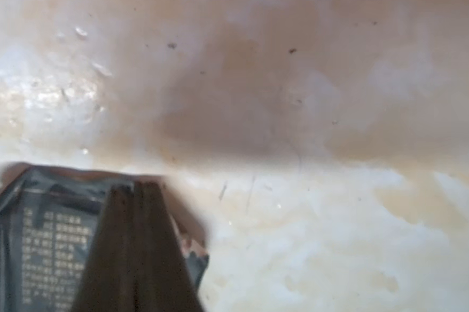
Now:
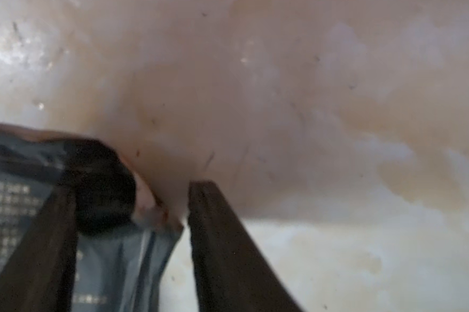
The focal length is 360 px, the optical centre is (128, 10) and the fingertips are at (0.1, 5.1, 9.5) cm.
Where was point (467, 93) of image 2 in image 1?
[440, 122]
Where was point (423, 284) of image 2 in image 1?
[442, 302]
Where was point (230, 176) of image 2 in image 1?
[243, 203]
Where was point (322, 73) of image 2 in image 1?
[307, 112]
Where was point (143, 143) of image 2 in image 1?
[168, 177]
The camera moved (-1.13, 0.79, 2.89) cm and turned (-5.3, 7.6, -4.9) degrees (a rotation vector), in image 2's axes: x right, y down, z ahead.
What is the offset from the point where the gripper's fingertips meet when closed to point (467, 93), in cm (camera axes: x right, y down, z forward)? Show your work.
Match in image 1: (440, 122)
Lens distortion: small
Corrected for the turn = (440, 122) rotated by (5.3, -7.6, 4.9) degrees = (351, 99)
Disparity in x = 351 − 467 = -116 px
Pixels from centre = 351 − 128 = 223 px
Depth = (focal length × move right − pixels from centre × move ahead) ÷ disparity = (360 × (-1.13) − 223 × 2.89) ÷ (-116) = (-406.8 − 644.47) ÷ (-116) = -1051.27 ÷ (-116) = 9.1 cm
Right of the camera = (x − centre x) × depth ÷ focal length = (467 − 128) × 9.1 ÷ 360 = 8.6 cm
Down from the camera = (y − centre y) × depth ÷ focal length = (93 − 10) × 9.1 ÷ 360 = 2.1 cm
From the fingertips = (right, down, depth) − fingertips = (8.6, 2.1, 9.1) − (0.1, 5.1, 9.5) = (8.5, -3.0, -0.4) cm
Would the fingertips close on that exact spot? no
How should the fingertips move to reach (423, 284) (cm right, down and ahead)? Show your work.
Match in image 1: (442, 302)
Lens distortion: small
Corrected for the turn = (442, 302) rotated by (5.3, -7.6, 4.9) degrees = (330, 248)
Disparity in x = 330 − 423 = -93 px
Pixels from centre = 330 − 128 = 202 px
Depth = (focal length × move right − pixels from centre × move ahead) ÷ disparity = (360 × (-1.13) − 202 × 2.89) ÷ (-93) = (-406.8 − 583.78) ÷ (-93) = -990.58 ÷ (-93) = 10.7 cm
Right of the camera ≈ 8.8 cm
Down from the camera ≈ 7.7 cm
From the fingertips = (right, down, depth) − fingertips = (8.8, 7.7, 10.7) − (0.1, 5.1, 9.5) = (8.7, 2.6, 1.2) cm
Would the fingertips close on that exact spot? no
